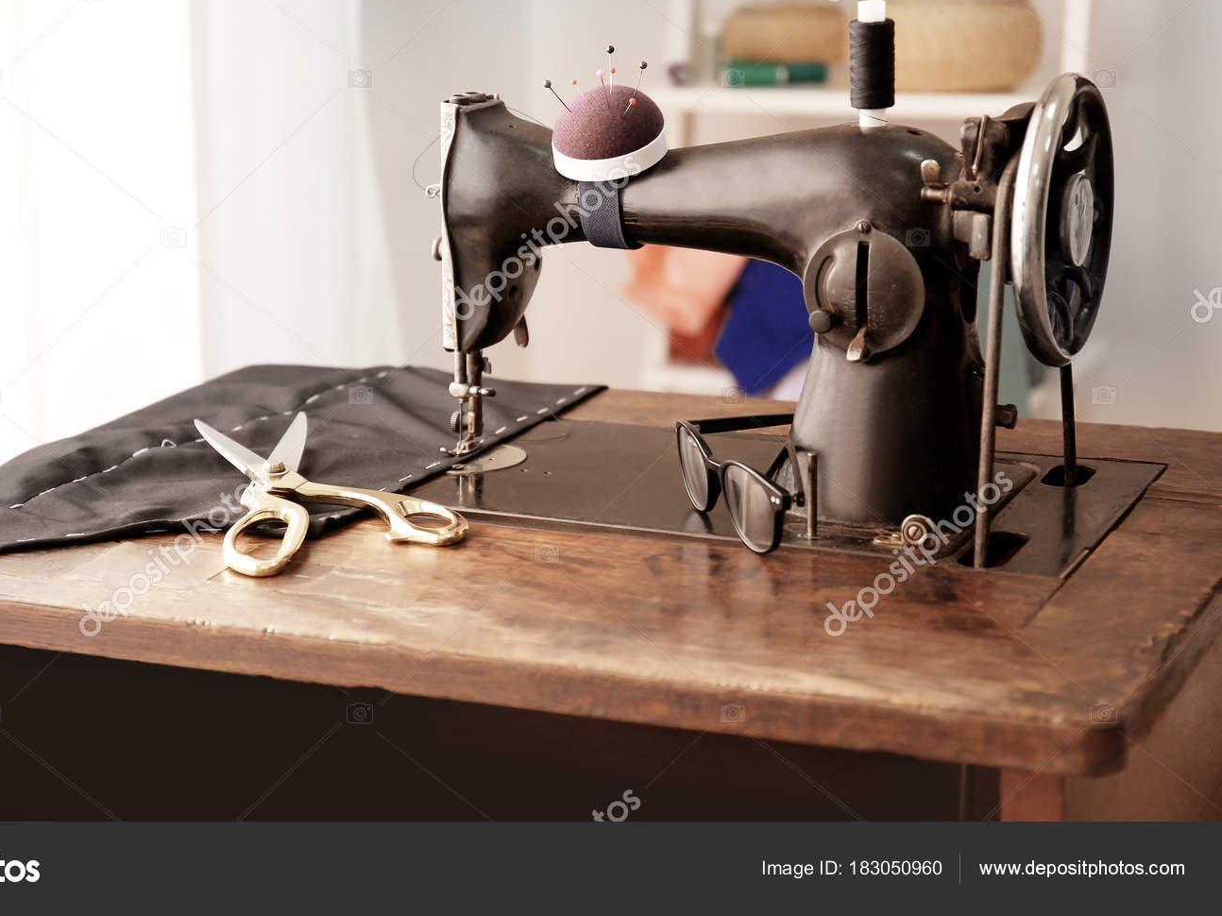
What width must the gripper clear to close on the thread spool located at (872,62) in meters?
0.03 metres

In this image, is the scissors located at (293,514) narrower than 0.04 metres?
no

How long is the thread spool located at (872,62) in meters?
0.08 metres

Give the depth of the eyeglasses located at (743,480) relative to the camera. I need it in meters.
1.48 metres

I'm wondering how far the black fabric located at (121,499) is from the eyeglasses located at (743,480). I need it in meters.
0.41 metres

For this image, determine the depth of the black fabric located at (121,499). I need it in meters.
1.61 metres

